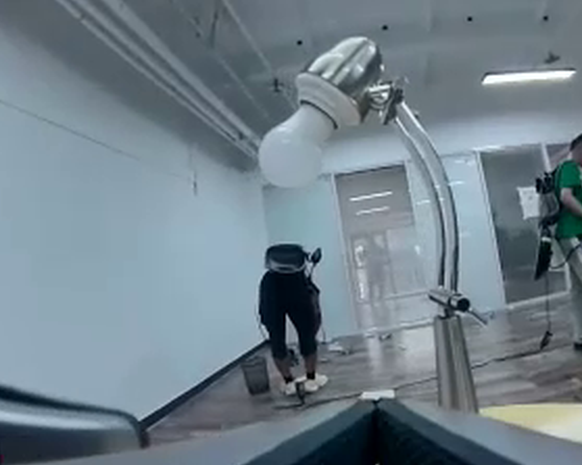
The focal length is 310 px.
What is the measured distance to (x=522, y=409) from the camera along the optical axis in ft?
1.23

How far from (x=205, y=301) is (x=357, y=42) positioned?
3563mm

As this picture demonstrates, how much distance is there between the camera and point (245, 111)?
15.912 ft

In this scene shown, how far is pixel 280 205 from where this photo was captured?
16.840ft

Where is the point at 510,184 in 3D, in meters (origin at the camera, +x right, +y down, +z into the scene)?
(3.168, -0.755, 3.854)

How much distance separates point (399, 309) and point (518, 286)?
1.81 metres

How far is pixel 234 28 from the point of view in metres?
3.46

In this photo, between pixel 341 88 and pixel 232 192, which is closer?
pixel 341 88

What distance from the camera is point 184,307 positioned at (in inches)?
125.06

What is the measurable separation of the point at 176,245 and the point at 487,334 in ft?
11.42

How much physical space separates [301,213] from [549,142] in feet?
13.44

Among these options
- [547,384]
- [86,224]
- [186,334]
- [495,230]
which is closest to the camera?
[547,384]

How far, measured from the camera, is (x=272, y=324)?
256.6cm

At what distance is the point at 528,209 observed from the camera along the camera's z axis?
3.71m

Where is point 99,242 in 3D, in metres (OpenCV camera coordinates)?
(-1.496, 0.069, 2.385)

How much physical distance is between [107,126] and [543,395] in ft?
12.69

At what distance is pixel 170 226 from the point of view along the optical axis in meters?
3.24

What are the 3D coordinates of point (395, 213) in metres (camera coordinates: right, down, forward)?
(1.556, -0.296, 4.543)

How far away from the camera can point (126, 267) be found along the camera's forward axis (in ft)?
8.52

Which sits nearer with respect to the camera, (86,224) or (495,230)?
(86,224)

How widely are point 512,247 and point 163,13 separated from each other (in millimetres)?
5266

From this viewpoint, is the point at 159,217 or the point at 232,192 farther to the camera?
the point at 232,192

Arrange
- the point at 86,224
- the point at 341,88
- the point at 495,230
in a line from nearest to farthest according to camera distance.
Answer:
the point at 341,88
the point at 86,224
the point at 495,230
